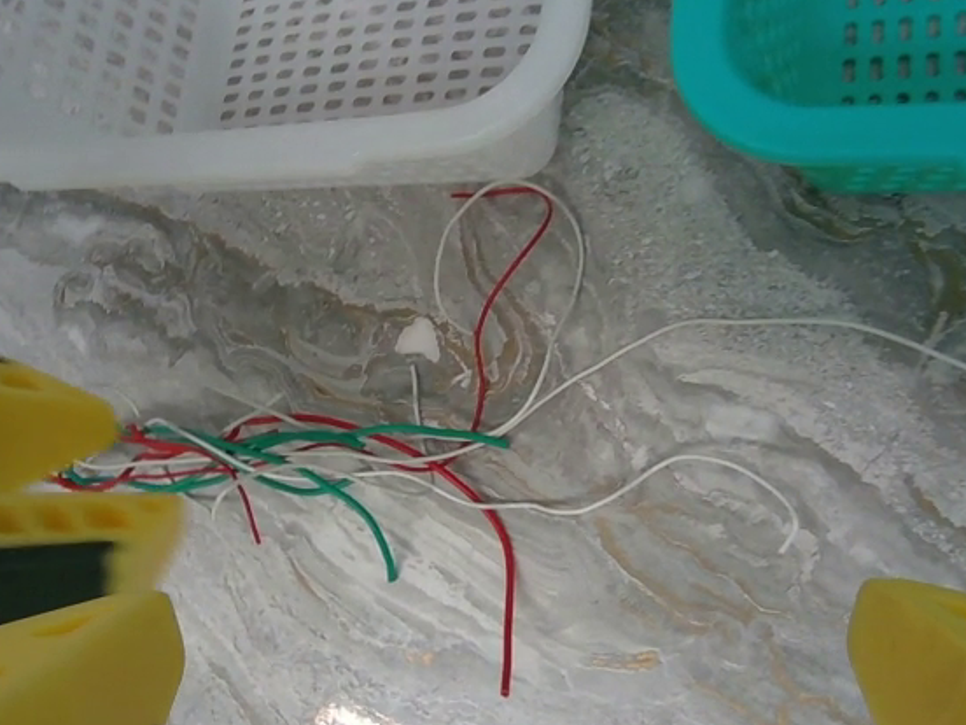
does the tool need to go right to center on the white basket at (114, 62)
Yes or no?

No

Please give the three-axis offset from the jaws to the teal basket at (877, 65). I need it in m. Use a full sentence.

Getting the fingertips onto the teal basket at (877, 65) requires moving 0.136 m to the right, 0.064 m up and 0.203 m forward.

In the direction the gripper is pointing, how far off is the white basket at (114, 62) in m? Use a full sentence.

The approach-axis offset between the TCP and the white basket at (114, 62) is 0.273 m.

How much should the hand move up or down, in its own frame, to line up with the white basket at (114, 62) in m? Use a full sentence.

The up/down offset of the white basket at (114, 62) from the tool axis, in the gripper's own frame, is 0.063 m up.

